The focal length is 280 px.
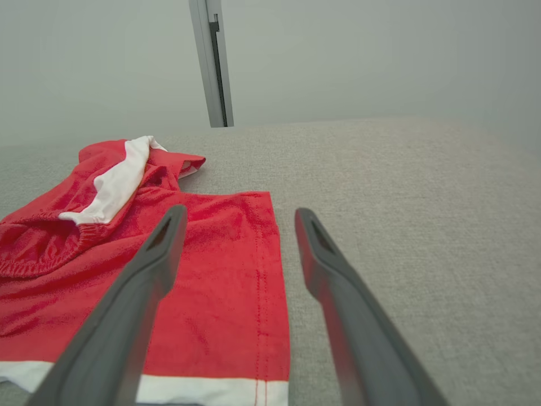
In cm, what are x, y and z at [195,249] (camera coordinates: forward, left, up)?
(20.3, 5.7, -3.5)

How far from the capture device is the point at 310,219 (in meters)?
0.102

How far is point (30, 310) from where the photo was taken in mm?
164

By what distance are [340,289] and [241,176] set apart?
0.225 meters

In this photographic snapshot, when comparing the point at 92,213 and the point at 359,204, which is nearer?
the point at 92,213

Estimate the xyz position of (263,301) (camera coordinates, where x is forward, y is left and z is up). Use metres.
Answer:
(0.175, 0.005, -0.063)

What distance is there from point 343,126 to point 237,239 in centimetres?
27.9

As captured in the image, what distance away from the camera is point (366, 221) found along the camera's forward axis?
9.27 inches

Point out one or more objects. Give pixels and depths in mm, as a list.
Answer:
- garment (215, 282): 185 mm

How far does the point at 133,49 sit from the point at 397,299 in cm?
71.4

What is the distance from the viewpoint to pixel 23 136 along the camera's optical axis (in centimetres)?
72.2

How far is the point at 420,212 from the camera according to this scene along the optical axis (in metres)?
0.245

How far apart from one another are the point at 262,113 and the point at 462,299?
0.612 metres

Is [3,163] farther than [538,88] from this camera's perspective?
No

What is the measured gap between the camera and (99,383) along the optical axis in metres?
0.049

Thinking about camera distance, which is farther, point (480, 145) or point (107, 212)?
point (480, 145)

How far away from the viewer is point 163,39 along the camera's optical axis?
0.593 meters

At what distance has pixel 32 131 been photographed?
0.714 metres
